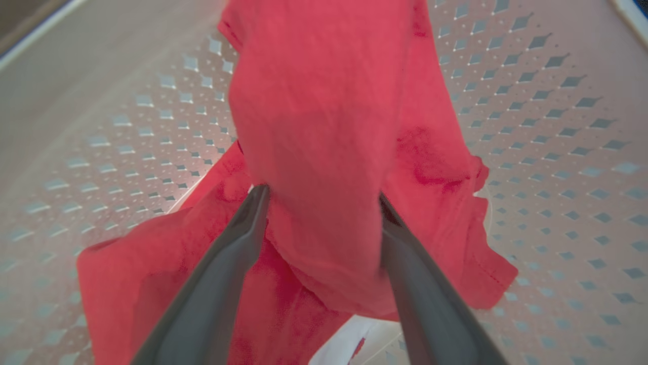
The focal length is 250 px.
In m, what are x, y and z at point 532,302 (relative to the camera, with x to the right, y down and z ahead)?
(0.122, 0.075, 0.138)

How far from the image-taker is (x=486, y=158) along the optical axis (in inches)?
7.27

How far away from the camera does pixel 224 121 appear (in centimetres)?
16.6

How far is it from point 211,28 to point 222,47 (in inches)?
0.51

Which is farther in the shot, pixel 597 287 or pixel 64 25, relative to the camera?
pixel 597 287

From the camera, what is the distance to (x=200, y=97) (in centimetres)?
13.2

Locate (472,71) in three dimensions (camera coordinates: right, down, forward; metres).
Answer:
(0.094, -0.065, 0.154)

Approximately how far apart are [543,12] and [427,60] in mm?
56

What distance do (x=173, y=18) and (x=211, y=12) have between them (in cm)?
1.5

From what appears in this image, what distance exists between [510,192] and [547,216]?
0.097ft

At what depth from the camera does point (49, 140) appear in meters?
0.089

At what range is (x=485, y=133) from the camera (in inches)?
6.87

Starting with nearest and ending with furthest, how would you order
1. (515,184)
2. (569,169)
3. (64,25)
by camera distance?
(64,25) < (569,169) < (515,184)

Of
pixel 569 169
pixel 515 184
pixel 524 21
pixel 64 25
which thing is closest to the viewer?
pixel 64 25

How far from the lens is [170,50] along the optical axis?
0.325 ft

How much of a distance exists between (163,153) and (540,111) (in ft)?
0.716

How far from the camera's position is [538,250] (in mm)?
150

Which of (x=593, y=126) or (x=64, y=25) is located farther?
(x=593, y=126)

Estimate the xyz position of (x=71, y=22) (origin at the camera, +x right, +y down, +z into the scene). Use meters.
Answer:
(-0.078, -0.047, 0.070)

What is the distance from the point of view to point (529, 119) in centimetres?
14.4

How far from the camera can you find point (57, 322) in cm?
10.8

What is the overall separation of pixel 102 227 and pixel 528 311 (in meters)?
0.252

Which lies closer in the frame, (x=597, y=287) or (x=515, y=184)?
(x=597, y=287)
